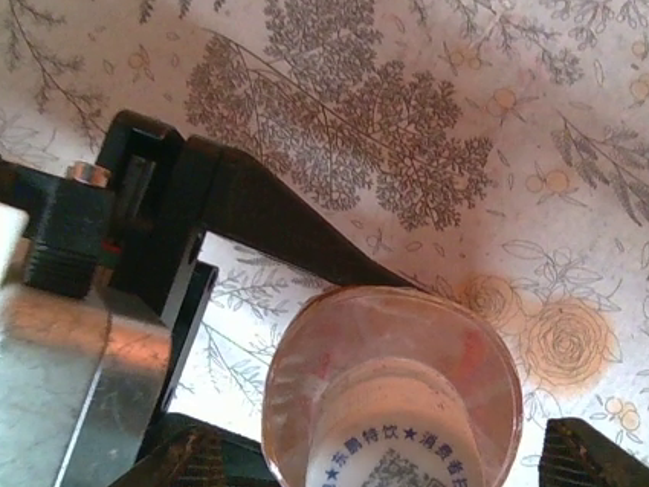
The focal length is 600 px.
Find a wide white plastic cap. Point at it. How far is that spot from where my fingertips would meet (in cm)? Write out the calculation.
Where the fingertips would meet: at (384, 452), depth ≈ 9.6 cm
Wide white plastic cap: at (394, 484), depth ≈ 10.7 cm
Forward = object depth - fingertip depth = 10.7 - 9.6 = 1.1 cm
Right of the fingertips ≈ 0.2 cm
Down from the fingertips ≈ 1.0 cm
Straight-line distance = √(forward² + right² + down²) = √(1.1² + 0.2² + 1.0²) = 1.5 cm
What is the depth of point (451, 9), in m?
0.290
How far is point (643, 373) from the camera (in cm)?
28.1
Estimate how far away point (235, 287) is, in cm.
28.7
